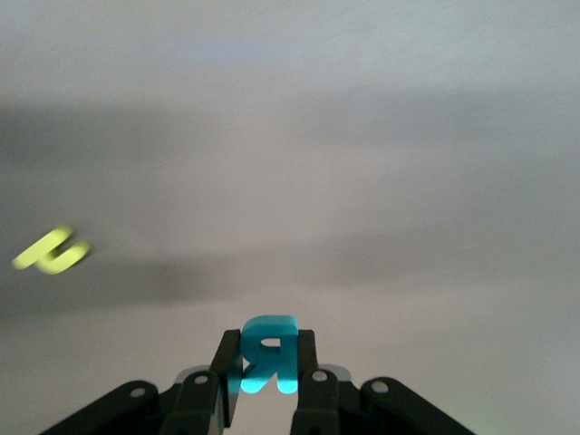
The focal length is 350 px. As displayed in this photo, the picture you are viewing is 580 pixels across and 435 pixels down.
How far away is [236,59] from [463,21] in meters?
0.139

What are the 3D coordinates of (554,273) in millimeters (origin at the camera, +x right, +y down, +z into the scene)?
(223, 46, 295)

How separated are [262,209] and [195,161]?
5.2cm

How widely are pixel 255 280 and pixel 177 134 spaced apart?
112 mm

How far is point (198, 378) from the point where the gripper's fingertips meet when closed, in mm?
52

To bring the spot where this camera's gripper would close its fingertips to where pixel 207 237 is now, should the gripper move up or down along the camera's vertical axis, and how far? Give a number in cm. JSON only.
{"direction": "up", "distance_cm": 4.7}

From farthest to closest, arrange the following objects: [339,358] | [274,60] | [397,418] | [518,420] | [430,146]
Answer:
1. [518,420]
2. [339,358]
3. [430,146]
4. [274,60]
5. [397,418]

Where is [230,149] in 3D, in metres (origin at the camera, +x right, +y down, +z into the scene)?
(-0.038, -0.042, 0.216)

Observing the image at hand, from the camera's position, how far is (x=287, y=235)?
0.796 ft

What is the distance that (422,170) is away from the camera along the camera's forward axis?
24.2 cm

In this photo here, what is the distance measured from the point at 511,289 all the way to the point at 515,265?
0.90 inches

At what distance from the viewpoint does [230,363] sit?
131 mm

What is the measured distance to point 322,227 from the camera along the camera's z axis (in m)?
0.245

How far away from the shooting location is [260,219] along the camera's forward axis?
23.5 centimetres

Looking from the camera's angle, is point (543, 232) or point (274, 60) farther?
point (543, 232)

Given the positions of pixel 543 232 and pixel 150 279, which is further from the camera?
pixel 543 232

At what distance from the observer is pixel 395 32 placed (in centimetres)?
20.7

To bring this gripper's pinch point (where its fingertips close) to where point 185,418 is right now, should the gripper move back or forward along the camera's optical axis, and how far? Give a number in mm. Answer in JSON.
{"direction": "back", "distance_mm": 74}

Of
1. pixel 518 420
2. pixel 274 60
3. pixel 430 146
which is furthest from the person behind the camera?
pixel 518 420

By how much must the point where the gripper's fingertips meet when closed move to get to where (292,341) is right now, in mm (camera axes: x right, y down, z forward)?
(11, -10, -20)

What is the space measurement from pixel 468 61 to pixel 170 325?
0.881ft

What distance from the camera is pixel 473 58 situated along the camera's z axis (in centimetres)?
22.0

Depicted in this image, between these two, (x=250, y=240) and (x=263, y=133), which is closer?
(x=263, y=133)

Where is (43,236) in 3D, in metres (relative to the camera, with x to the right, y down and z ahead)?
(-0.147, 0.011, 0.206)

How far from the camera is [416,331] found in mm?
294

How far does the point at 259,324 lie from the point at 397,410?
6.5 centimetres

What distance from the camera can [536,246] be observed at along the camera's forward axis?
282mm
